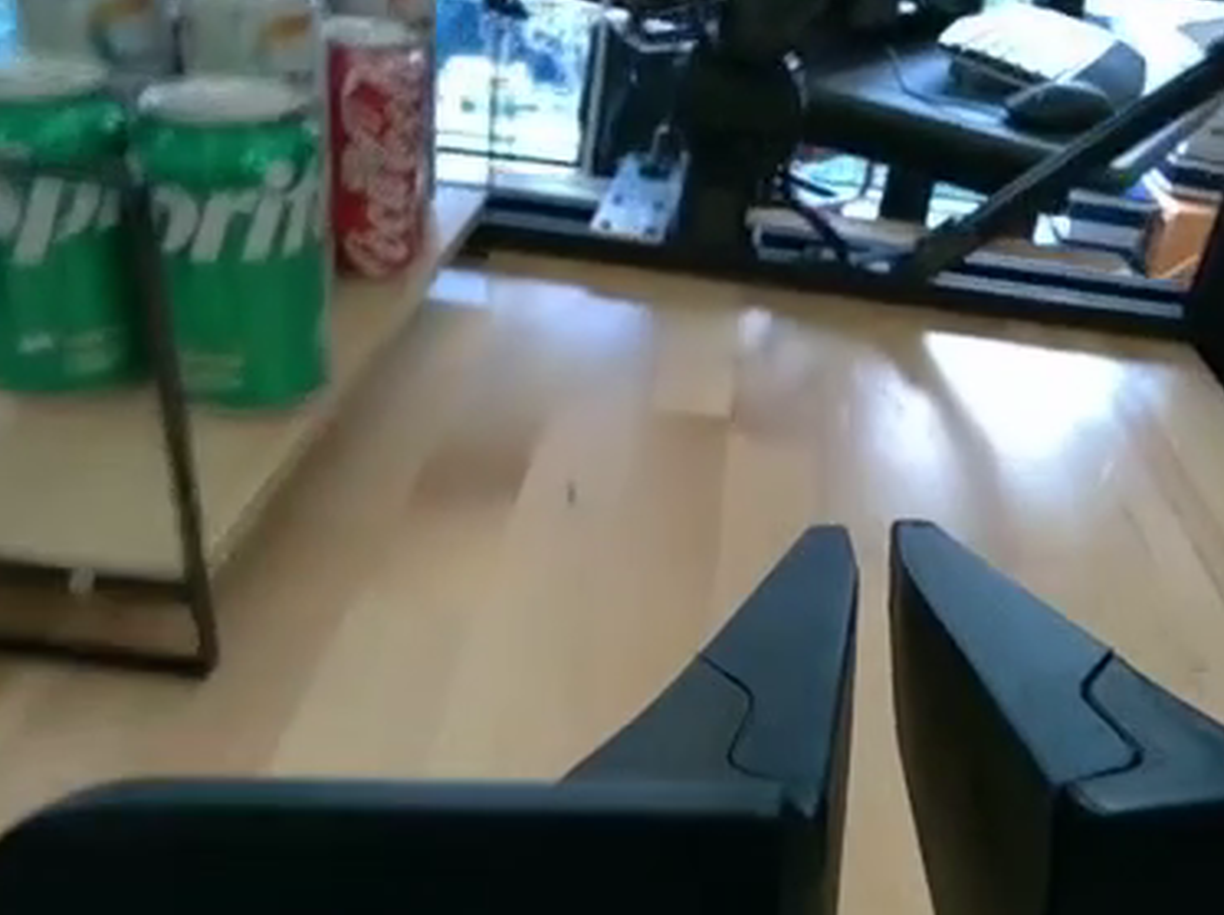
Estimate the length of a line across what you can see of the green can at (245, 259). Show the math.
Physical span ≈ 12.7 cm
Edge pixels: (210, 81), (275, 406)
Span in the image = √((275 - 210)² + (406 - 81)²) = 331 px
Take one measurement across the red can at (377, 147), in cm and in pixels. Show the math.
Physical span ≈ 12.7 cm
Edge pixels: (377, 21), (377, 277)
Span in the image = 277 - 21 = 256 px
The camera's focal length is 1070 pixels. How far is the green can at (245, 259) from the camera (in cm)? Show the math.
Distance = focal length × physical span / span in the image = 1070 × 12.7 / 331 = 41.1 cm
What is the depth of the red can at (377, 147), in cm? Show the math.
Distance = focal length × physical span / span in the image = 1070 × 12.7 / 256 = 53.1 cm
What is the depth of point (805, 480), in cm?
53.4
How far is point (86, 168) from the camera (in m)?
0.38
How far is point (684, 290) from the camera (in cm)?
71.9
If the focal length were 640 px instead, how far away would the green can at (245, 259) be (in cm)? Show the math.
Distance = focal length × physical span / span in the image = 640 × 12.7 / 331 = 24.6 cm
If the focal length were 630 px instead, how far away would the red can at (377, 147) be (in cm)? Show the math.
Distance = focal length × physical span / span in the image = 630 × 12.7 / 256 = 31.3 cm
